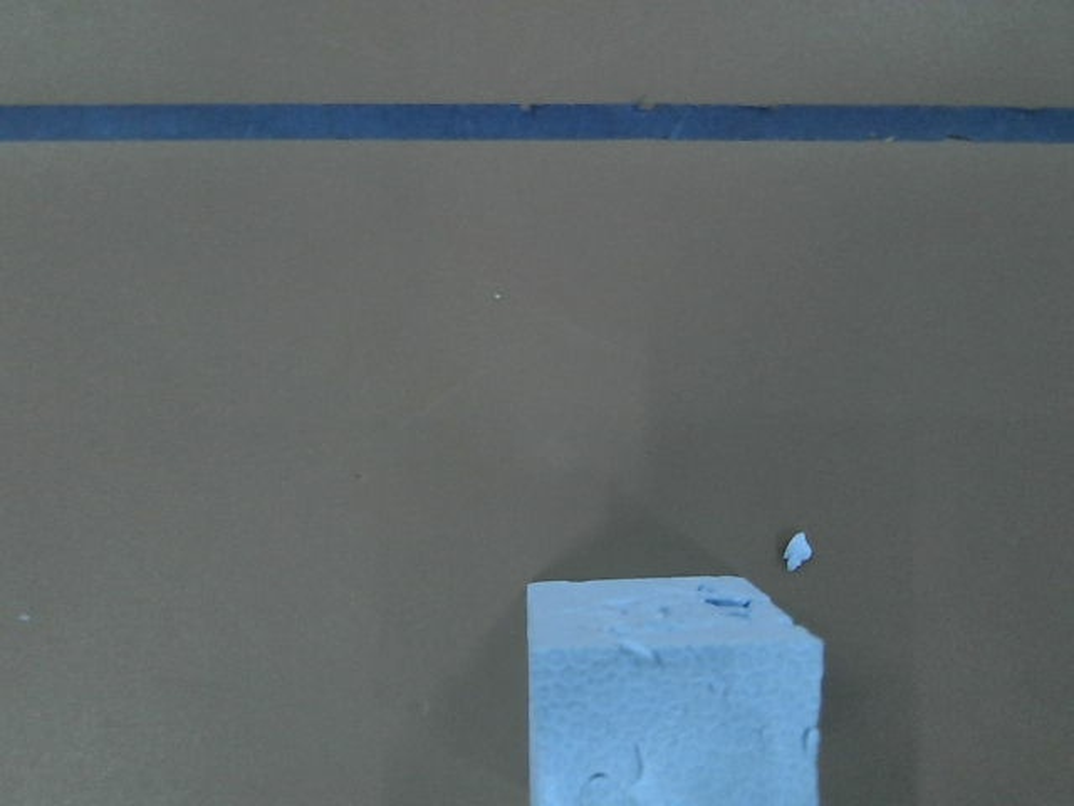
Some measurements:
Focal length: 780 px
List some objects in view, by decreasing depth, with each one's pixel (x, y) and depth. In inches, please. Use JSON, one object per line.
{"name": "blue tape strip", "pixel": [264, 121], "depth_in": 8.6}
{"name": "small blue foam piece", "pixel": [797, 549], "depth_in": 8.5}
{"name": "light blue foam block", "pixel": [682, 690], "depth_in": 6.1}

